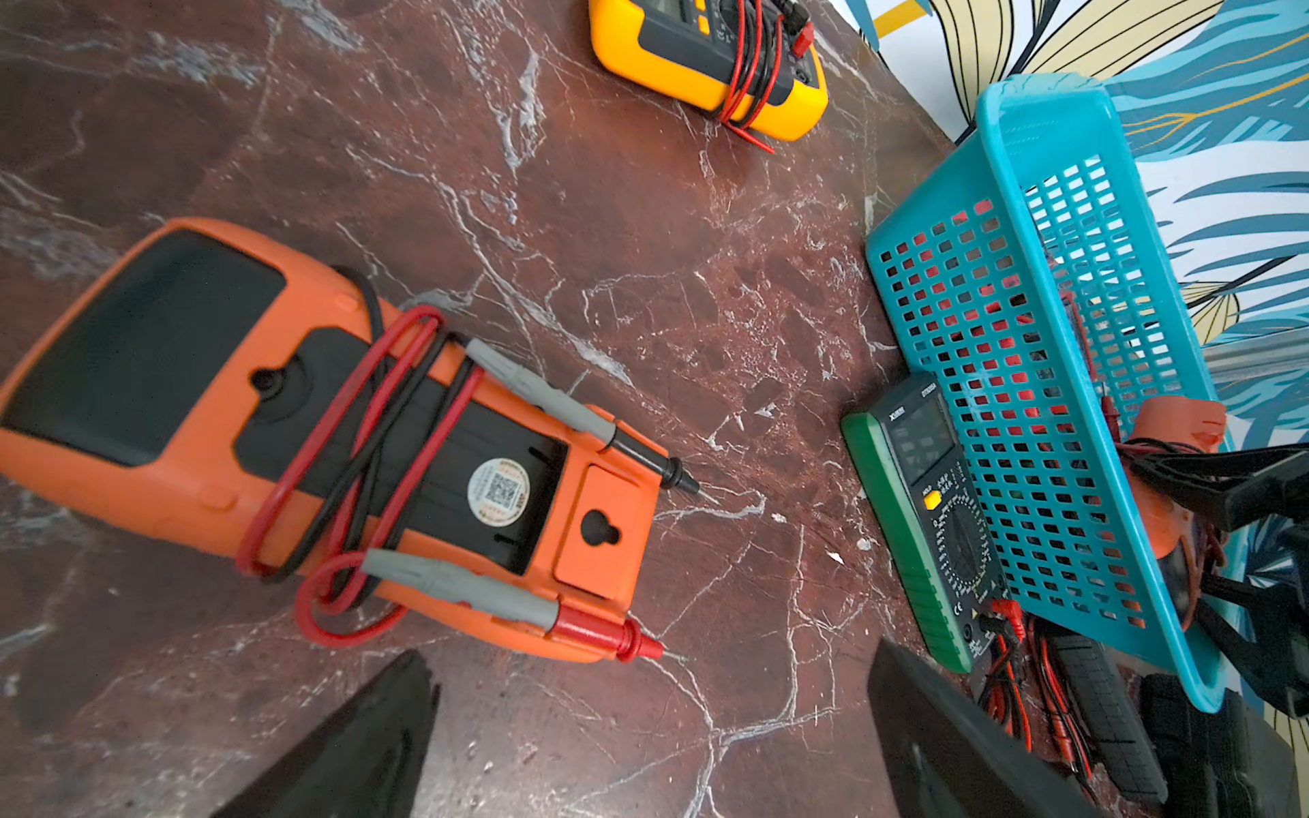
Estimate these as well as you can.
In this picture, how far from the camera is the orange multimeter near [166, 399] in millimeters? 108
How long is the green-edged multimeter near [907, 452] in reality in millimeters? 167
